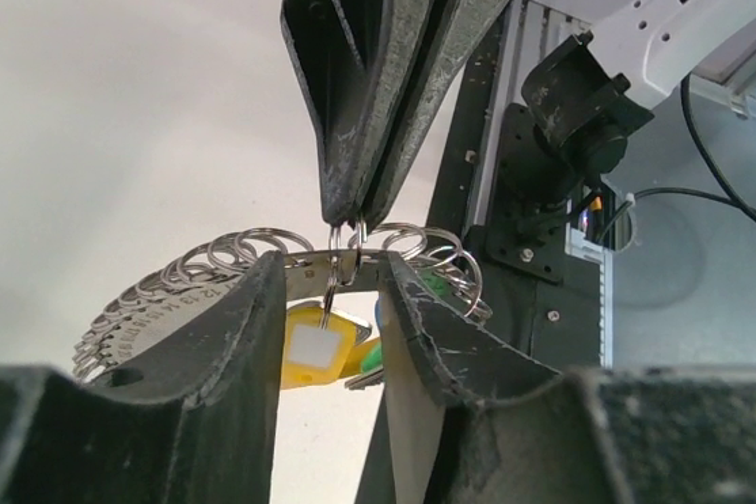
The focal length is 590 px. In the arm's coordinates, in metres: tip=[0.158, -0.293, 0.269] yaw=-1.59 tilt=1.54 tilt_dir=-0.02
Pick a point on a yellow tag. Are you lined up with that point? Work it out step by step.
Yellow tag: at (319, 347)
Spot straight below the gripper: (328, 266)
Error right in the image: about 0.002 m
Error up in the image: about -0.012 m
Image right, in the arm's axes = (cos(yaw), sin(yaw)) = (cos(-1.59), sin(-1.59)) = (-0.019, -1.000)
Image up, in the arm's axes = (-sin(yaw), cos(yaw)) = (1.000, -0.019)
Move = error right * image right + error up * image up = 0.002 * (-0.019, -1.000) + (-0.012) * (1.000, -0.019) = (-0.012, -0.002) m
Goal = tip + move = (0.158, -0.293) + (-0.012, -0.002) = (0.146, -0.295) m
Length of the move = sqrt((-0.012)^2 + (-0.002)^2) = 0.012 m
Lined up (within 0.02 m)? 0.012 < 0.02, so yes
